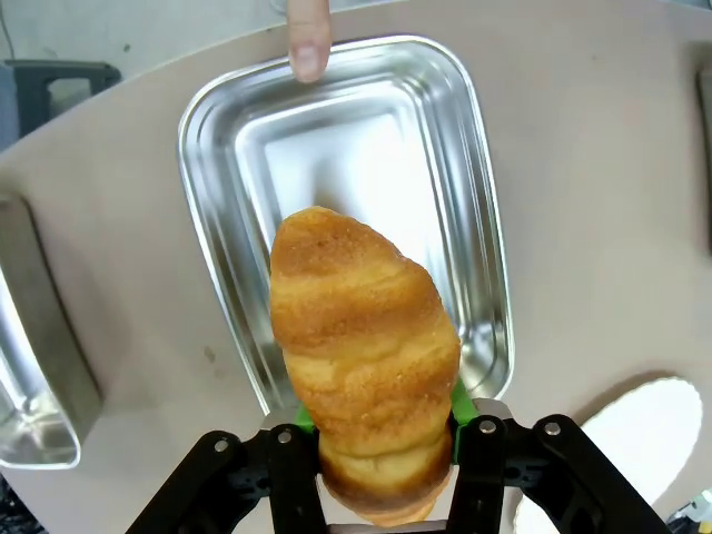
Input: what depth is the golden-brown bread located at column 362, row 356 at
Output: 4.0 inches
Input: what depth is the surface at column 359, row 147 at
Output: 8.1 inches
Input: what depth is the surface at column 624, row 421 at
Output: 10.6 inches
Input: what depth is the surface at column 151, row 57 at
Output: 38.1 inches
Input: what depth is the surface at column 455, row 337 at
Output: 4.4 inches
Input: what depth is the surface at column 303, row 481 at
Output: 3.4 inches
